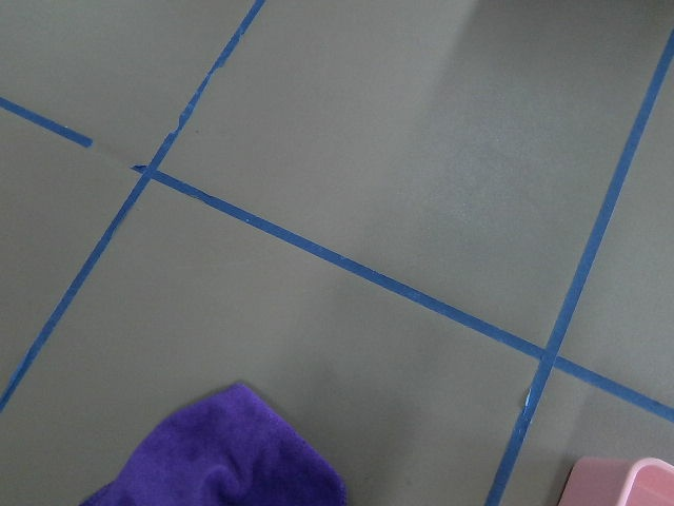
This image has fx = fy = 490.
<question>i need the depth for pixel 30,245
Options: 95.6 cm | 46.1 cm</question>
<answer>46.1 cm</answer>
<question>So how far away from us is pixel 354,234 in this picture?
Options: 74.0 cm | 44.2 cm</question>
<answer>44.2 cm</answer>
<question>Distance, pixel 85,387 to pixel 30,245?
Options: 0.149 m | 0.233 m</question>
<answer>0.149 m</answer>
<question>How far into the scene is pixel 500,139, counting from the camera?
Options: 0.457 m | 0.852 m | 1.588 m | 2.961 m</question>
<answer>0.457 m</answer>
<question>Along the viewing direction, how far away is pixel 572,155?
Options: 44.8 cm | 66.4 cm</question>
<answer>44.8 cm</answer>
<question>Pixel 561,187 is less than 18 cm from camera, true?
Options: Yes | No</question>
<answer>No</answer>
